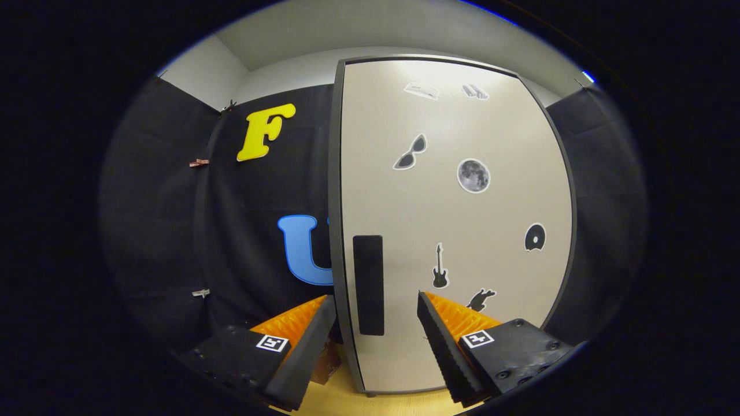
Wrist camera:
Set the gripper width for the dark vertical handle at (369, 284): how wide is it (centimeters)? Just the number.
3.2
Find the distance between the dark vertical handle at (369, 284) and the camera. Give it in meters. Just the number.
0.205
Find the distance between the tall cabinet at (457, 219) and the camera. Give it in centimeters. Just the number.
20.2
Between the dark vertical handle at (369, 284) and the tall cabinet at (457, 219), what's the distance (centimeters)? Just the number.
13.2
